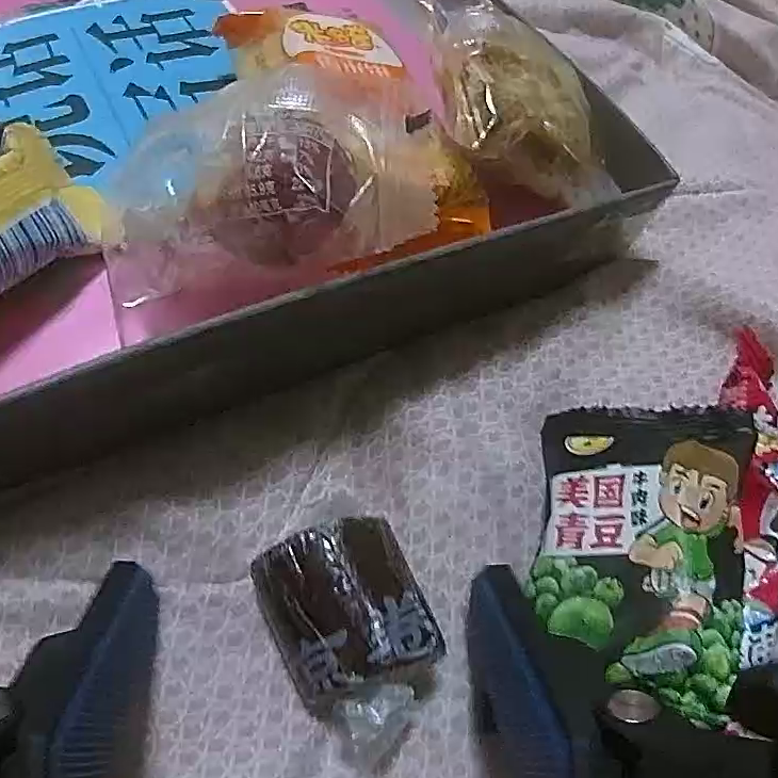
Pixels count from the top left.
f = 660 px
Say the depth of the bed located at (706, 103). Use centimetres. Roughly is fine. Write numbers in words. Twenty-three centimetres
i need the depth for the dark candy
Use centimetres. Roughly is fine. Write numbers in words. Eleven centimetres
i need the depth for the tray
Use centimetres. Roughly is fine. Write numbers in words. Twelve centimetres
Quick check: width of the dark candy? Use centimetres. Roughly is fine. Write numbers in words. Three centimetres
